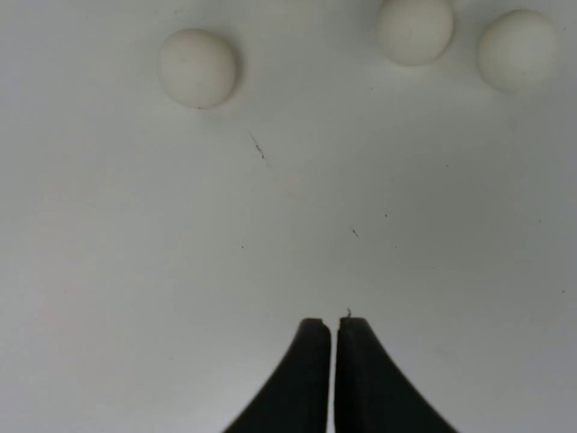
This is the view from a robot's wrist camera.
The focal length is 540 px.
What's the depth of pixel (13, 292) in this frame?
Measured from the camera, pixel (13, 292) is 30.0 centimetres away.
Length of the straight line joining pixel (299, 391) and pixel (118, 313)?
Measured point to point, pixel (299, 391) and pixel (118, 313) are 22.8 centimetres apart.
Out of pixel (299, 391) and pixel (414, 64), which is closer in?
In the depth comparison of pixel (299, 391) and pixel (414, 64), the closer one is pixel (299, 391).
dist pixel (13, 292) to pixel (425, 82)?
The estimated distance from pixel (425, 82) to pixel (13, 292) is 25.0 centimetres.
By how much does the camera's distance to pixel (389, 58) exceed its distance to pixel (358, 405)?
The distance from the camera to pixel (389, 58) exceeds that to pixel (358, 405) by 21.8 centimetres.
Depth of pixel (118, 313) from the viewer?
The distance between the camera and pixel (118, 313) comes out to 29.2 centimetres.
